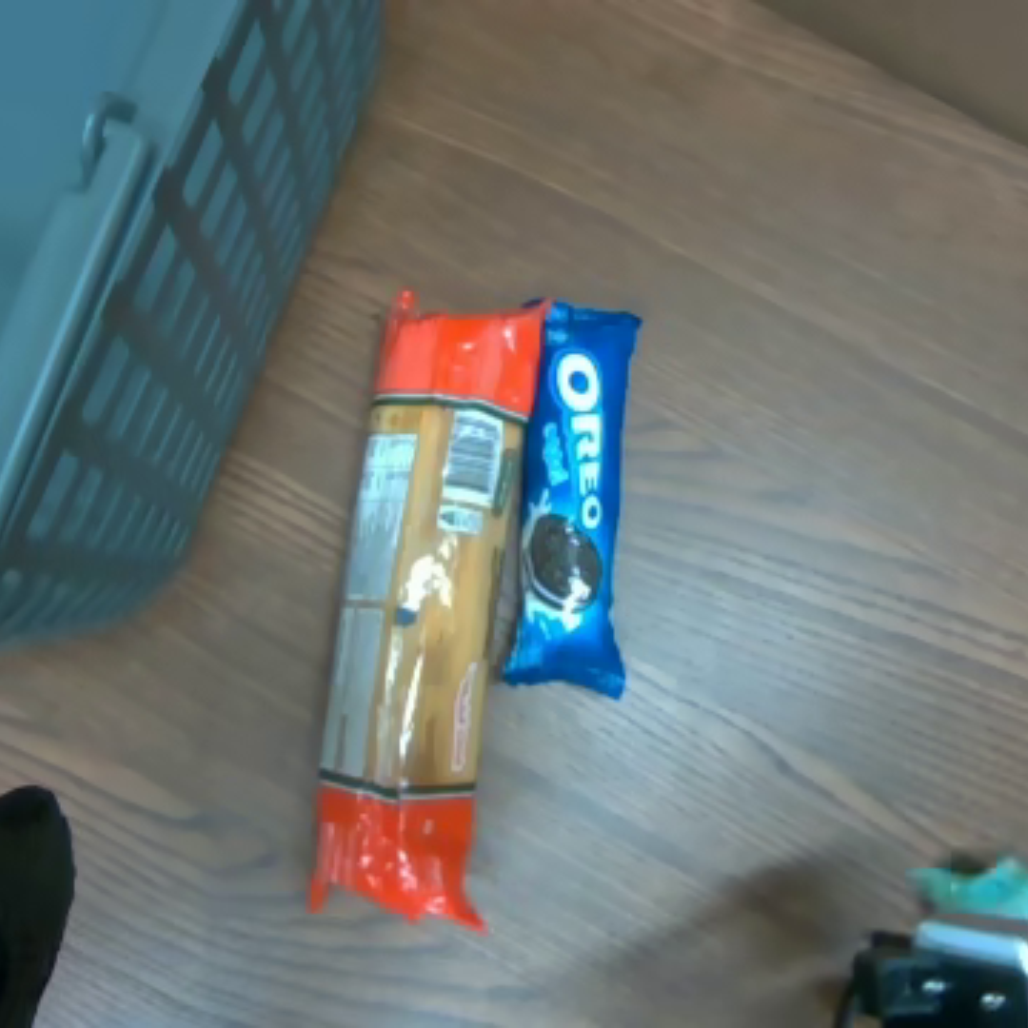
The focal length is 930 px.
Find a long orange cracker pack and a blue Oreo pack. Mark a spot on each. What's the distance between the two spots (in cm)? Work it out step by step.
Long orange cracker pack: pixel (461, 358), depth: about 44.3 cm
Blue Oreo pack: pixel (569, 652), depth: about 44.1 cm
Gap across the image: about 14.9 cm
Depth gap = 44.3 - 44.1 = 0.2 cm
Total distance = sqrt(gap across the image^2 + depth gap^2) = sqrt(14.9^2 + 0.2^2) = 14.9 cm
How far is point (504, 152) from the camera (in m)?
0.513
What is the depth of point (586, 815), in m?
0.462
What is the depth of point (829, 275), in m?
0.517
